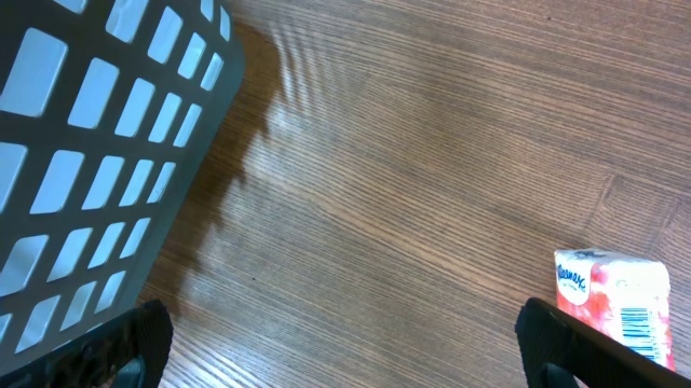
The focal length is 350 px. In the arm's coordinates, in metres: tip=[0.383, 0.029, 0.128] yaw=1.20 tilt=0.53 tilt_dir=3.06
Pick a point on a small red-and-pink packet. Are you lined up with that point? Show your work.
Small red-and-pink packet: pixel (612, 285)
Spot straight below the gripper: (380, 256)
Error right in the image ≈ 0.112 m
Error up in the image ≈ -0.004 m
Image right, in the arm's axes = (cos(yaw), sin(yaw)) = (cos(1.20), sin(1.20)) = (0.362, 0.932)
Image up, in the arm's axes = (-sin(yaw), cos(yaw)) = (-0.932, 0.362)
Move = error right × image right + error up × image up = 0.112 × (0.362, 0.932) + (-0.004) × (-0.932, 0.362) = (0.044, 0.103) m
New position = tip + move = (0.383, 0.029) + (0.044, 0.103) = (0.427, 0.132) m
Length of the move = √(0.044² + 0.103²) = 0.112 m
Lined up (within 0.02 m)? 0.112 ≥ 0.02, so no
